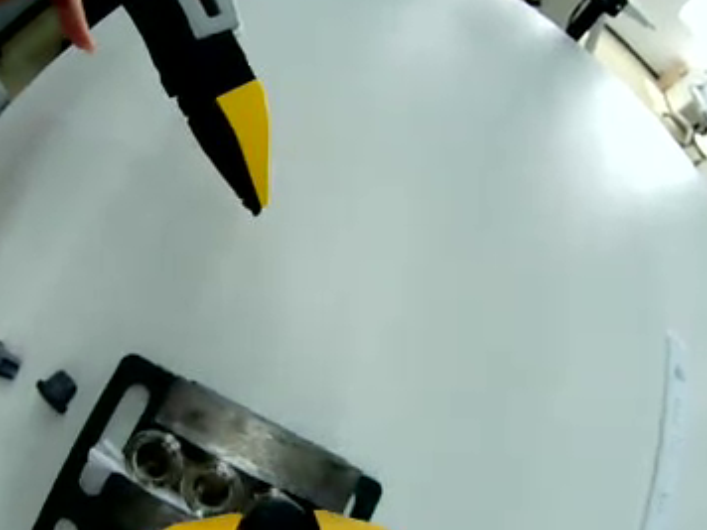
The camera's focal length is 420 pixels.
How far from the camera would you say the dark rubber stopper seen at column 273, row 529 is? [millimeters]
106mm or so.
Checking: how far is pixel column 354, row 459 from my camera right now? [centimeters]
19.0cm or so.
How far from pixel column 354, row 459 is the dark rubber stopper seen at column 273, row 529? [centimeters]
Straight line: 8.9cm.
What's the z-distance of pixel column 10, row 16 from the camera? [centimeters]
Maybe 86.4cm.
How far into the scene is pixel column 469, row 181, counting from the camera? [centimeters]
I'd say 29.2cm.
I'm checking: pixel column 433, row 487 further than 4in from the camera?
Yes.
